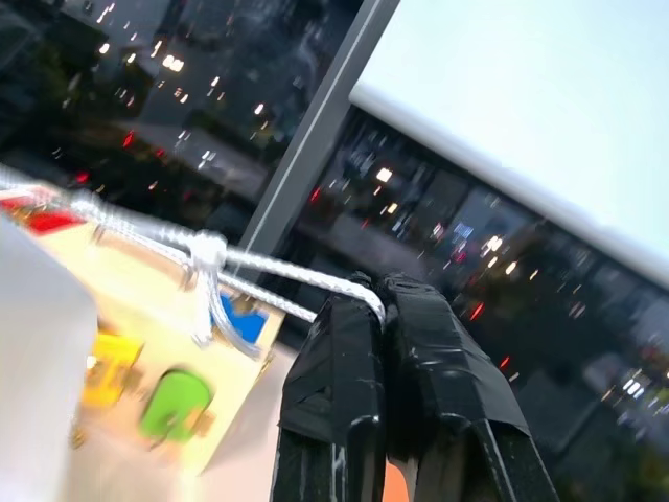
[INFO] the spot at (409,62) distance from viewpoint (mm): 763
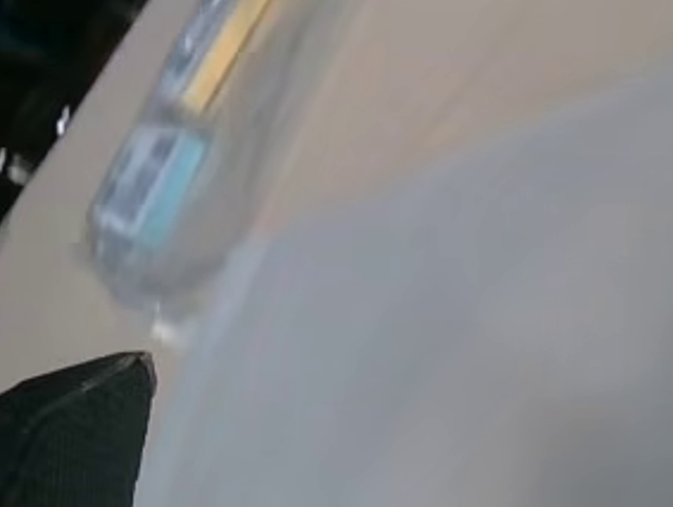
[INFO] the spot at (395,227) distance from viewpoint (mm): 244
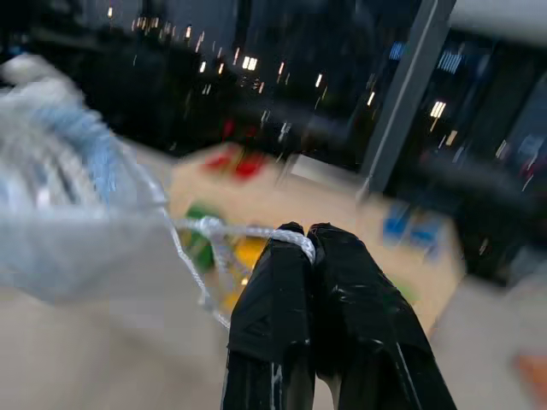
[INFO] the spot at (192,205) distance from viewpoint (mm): 375
